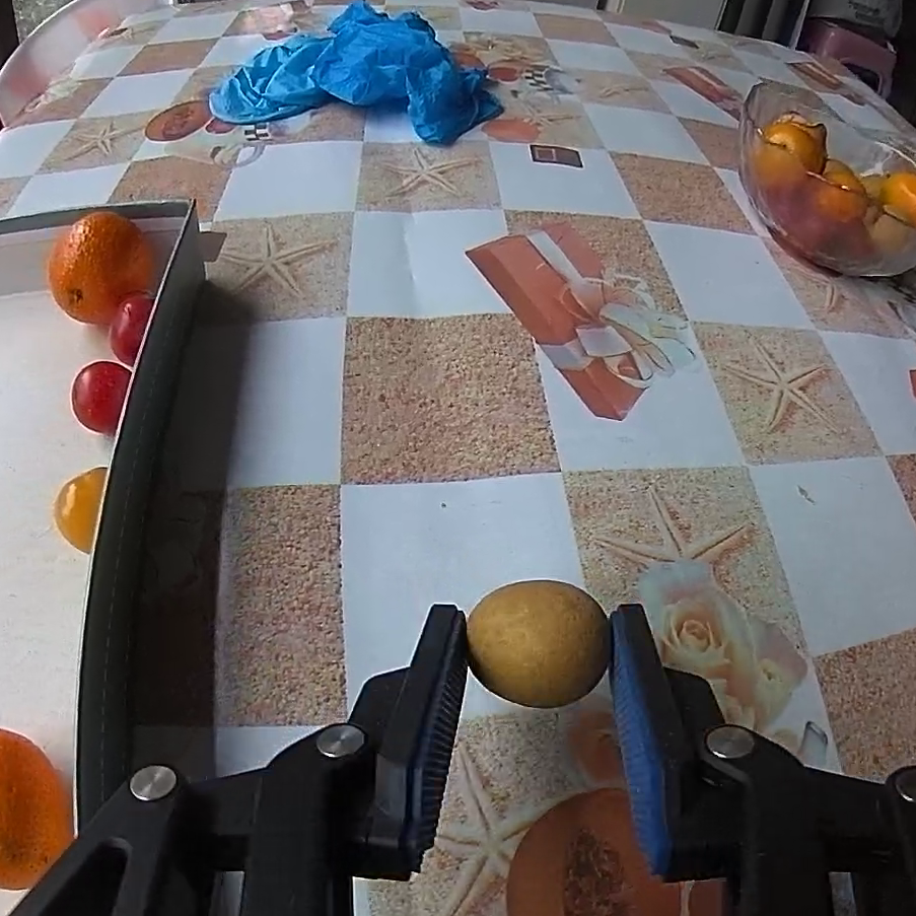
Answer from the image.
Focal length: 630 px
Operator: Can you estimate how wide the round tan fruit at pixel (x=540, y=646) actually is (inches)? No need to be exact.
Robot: Width-wise, the round tan fruit at pixel (x=540, y=646) comes in at 1 in.
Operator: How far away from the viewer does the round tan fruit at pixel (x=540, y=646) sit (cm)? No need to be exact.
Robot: The z-distance from the camera to the round tan fruit at pixel (x=540, y=646) is 11 cm.
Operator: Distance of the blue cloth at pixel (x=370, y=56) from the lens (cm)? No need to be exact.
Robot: The estimated depth of the blue cloth at pixel (x=370, y=56) from the camera is 27 cm.
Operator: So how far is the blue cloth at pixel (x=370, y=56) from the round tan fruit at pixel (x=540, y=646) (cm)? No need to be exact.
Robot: The straight-line distance between the blue cloth at pixel (x=370, y=56) and the round tan fruit at pixel (x=540, y=646) is 30 cm.
